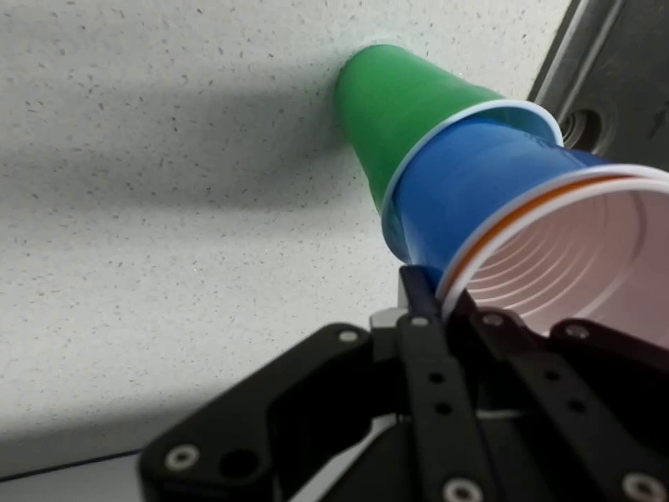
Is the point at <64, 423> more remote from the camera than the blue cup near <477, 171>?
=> yes
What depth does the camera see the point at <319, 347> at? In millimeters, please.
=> It's about 116 mm away.
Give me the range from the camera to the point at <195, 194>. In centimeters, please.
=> Somewhere near 33.0 cm.
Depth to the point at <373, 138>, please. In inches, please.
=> About 9.2 in.
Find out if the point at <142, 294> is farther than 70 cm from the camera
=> no
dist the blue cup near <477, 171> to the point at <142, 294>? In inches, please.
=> It comes to 11.4 in.
